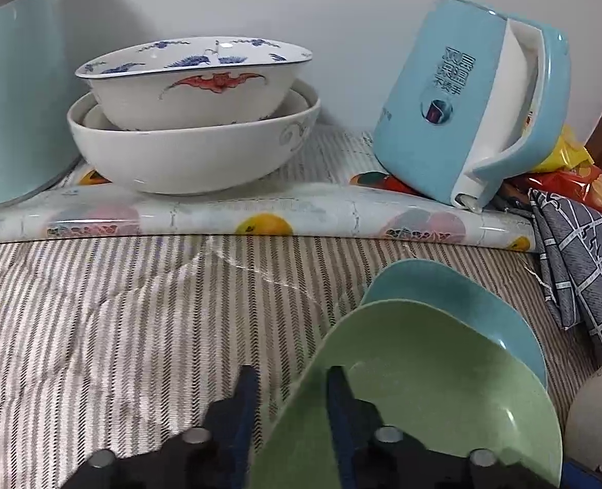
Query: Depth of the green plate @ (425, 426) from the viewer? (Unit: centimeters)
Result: Roughly 11.8 cm from the viewpoint.
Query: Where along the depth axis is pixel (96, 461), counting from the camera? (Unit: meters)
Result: 0.053 m or so.
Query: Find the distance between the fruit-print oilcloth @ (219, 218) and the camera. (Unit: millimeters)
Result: Its depth is about 201 mm.
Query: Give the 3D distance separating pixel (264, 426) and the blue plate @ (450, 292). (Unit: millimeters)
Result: Just about 143 mm.
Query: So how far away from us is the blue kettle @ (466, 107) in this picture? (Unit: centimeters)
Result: Close to 22.0 cm.
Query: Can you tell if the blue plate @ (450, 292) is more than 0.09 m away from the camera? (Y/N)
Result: Y
